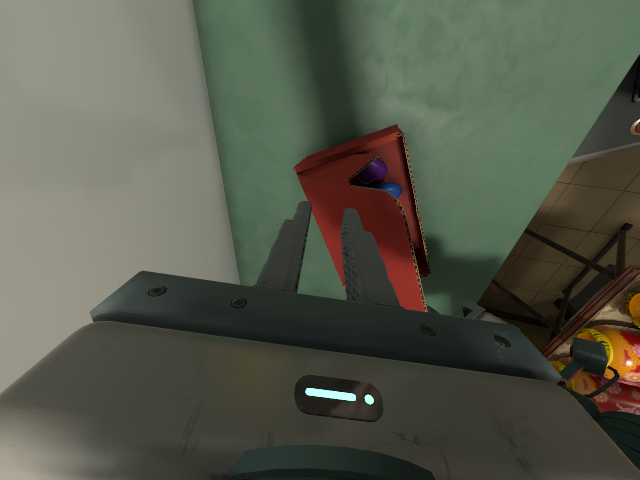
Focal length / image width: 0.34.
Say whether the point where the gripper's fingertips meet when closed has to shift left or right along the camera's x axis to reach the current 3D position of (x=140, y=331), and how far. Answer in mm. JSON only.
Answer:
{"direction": "left", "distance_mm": 49}

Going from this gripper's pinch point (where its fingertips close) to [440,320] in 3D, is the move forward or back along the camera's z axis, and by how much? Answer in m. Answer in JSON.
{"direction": "back", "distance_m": 0.129}

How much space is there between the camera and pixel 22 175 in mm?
220

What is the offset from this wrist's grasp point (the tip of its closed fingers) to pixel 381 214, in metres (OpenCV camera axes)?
(0.052, -0.004, 0.014)

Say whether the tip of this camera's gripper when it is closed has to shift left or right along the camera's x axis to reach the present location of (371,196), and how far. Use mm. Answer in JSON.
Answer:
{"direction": "right", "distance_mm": 42}

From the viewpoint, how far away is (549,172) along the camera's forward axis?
1.188 feet

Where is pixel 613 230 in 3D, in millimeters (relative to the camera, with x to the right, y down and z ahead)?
(1322, -43, 1072)

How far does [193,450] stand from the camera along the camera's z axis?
1.58 inches

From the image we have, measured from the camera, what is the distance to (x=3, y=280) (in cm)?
22.2

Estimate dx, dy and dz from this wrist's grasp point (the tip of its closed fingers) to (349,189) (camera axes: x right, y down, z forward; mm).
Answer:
(26, -34, 44)

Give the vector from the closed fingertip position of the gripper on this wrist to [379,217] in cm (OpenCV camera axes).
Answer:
(5.1, -0.2, 2.0)

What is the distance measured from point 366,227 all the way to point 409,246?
6.2 cm

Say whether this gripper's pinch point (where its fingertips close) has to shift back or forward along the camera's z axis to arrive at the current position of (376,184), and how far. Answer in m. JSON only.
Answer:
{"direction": "forward", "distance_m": 0.216}

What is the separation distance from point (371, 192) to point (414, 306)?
13.4 cm

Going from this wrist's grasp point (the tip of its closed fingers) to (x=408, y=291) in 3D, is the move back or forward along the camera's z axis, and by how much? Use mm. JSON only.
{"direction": "forward", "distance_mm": 45}

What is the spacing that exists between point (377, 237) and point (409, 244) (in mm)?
48

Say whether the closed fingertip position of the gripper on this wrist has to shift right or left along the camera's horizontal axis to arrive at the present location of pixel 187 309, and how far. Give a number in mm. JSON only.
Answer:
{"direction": "left", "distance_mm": 42}

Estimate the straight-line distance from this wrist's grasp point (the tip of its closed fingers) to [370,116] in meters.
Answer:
0.259

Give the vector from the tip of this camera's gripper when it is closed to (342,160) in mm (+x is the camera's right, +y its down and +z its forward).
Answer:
(26, -92, 127)

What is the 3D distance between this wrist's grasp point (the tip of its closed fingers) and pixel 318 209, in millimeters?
167
